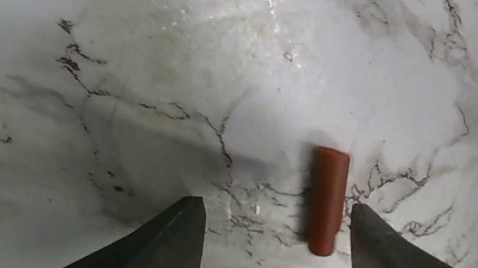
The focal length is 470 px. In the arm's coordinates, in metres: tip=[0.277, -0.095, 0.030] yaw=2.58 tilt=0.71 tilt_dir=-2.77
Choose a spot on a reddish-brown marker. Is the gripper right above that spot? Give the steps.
Reddish-brown marker: at (330, 162)
Where the gripper would land: (250, 195)
Gap right in the image ≈ 0.030 m
Gap up in the image ≈ 0.009 m
Image right, in the arm's axes = (cos(yaw), sin(yaw)) = (cos(2.58), sin(2.58)) = (-0.846, 0.533)
Image up, in the arm's axes = (-sin(yaw), cos(yaw)) = (-0.533, -0.846)
Move = gap right × image right + gap up × image up = 0.030 × (-0.846, 0.533) + 0.009 × (-0.533, -0.846) = (-0.030, 0.008) m
Goal = tip + move = (0.277, -0.095) + (-0.030, 0.008) = (0.247, -0.087) m
Distance to move = √((-0.030)² + 0.008²) = 0.031 m
Lined up (within 0.02 m)? 0.031 ≥ 0.02, so no
